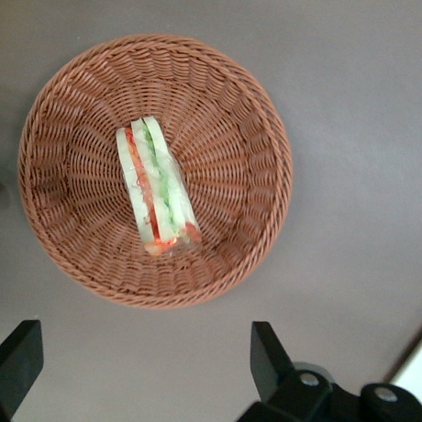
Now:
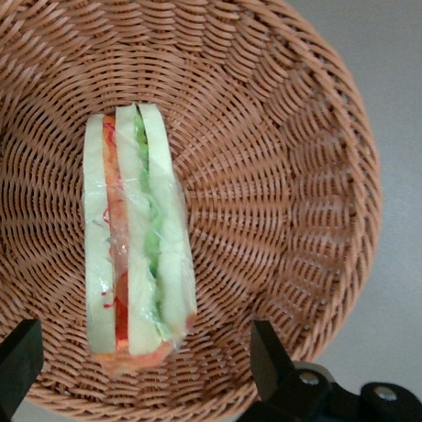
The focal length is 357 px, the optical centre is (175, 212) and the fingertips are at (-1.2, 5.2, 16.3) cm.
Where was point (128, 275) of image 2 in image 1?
[154, 207]
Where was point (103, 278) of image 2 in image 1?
[142, 211]
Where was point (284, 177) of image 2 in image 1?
[239, 142]
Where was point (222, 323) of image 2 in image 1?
[220, 240]
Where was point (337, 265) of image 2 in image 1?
[273, 188]
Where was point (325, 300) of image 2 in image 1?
[271, 209]
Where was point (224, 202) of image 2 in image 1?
[204, 164]
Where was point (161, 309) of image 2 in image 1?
[173, 220]
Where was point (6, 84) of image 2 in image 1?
[65, 121]
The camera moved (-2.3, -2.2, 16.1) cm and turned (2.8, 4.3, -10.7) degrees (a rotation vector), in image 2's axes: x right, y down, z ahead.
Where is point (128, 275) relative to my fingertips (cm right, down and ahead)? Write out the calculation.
In image 1: (154, 207)
Lens distortion: small
Corrected for the turn = (154, 207) rotated by (-2.8, -4.3, 10.7) degrees = (127, 218)
Parallax in y = 218 - 275 = -57 px
Pixels from centre = 218 - 212 = 6 px
Depth = (focal length · move down - pixels from centre · move ahead) / parallax = (357 · (-2.2) - 6 · 16.1) / (-57) = (-785.4 - 96.6) / (-57) = -882 / (-57) = 15.5 cm
Right of the camera = (x - centre x) · depth / focal length = (128 - 175) · 15.5 / 357 = -2.0 cm
Down from the camera = (y - centre y) · depth / focal length = (275 - 212) · 15.5 / 357 = 2.7 cm
Offset = (right, down, depth) - fingertips = (-2.0, 2.7, 15.5) - (-1.2, 5.2, 16.3) = (-0.8, -2.5, -0.8) cm
Between the fingers? no
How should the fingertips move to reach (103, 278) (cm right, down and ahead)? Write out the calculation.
In image 1: (142, 211)
Lens distortion: small
Corrected for the turn = (142, 211) rotated by (-2.8, -4.3, 10.7) degrees = (114, 220)
Parallax in y = 220 - 278 = -58 px
Pixels from centre = 220 - 212 = 8 px
Depth = (focal length · move down - pixels from centre · move ahead) / parallax = (357 · (-2.2) - 8 · 16.1) / (-58) = (-785.4 - 128.8) / (-58) = -914.2 / (-58) = 15.8 cm
Right of the camera = (x - centre x) · depth / focal length = (103 - 175) · 15.8 / 357 = -3.2 cm
Down from the camera = (y - centre y) · depth / focal length = (278 - 212) · 15.8 / 357 = 2.9 cm
Offset = (right, down, depth) - fingertips = (-3.2, 2.9, 15.8) - (-1.2, 5.2, 16.3) = (-2.0, -2.3, -0.5) cm
Between the fingers? no
